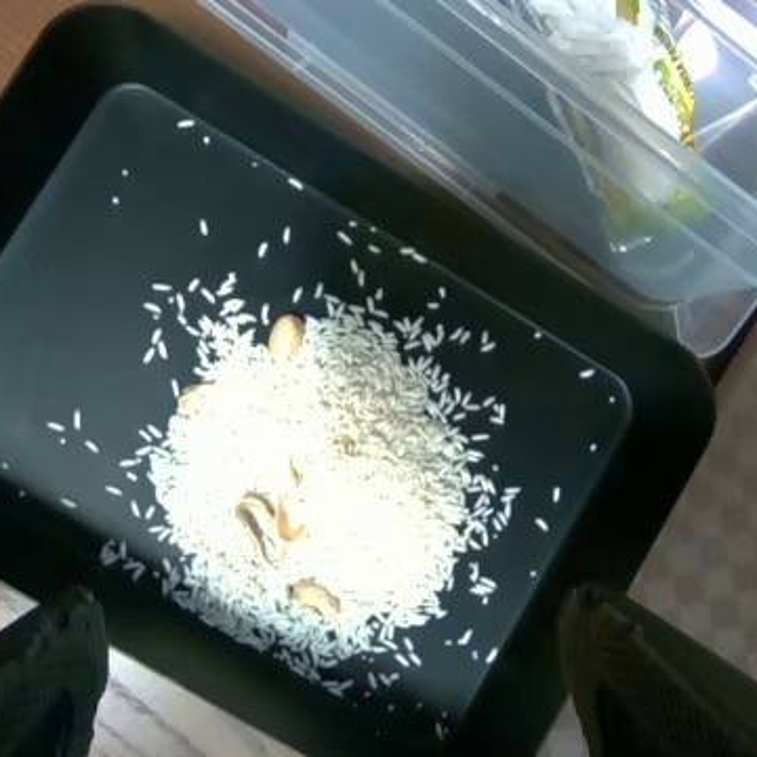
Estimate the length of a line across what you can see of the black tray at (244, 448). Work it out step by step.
True size ≈ 19.3 cm
Opposite edges: (124, 651), (403, 181)
Size in the image = √((403 − 124)² + (651 − 181)²) = 547 px
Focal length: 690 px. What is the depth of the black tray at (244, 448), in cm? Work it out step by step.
Depth = focal length × true size / size in the image = 690 × 19.3 / 547 = 24.3 cm
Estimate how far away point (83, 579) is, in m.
0.254
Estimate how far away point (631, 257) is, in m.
0.265
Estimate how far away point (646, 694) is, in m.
0.072
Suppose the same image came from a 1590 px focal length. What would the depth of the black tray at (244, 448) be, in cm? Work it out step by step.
Depth = focal length × true size / size in the image = 1590 × 19.3 / 547 = 56.1 cm
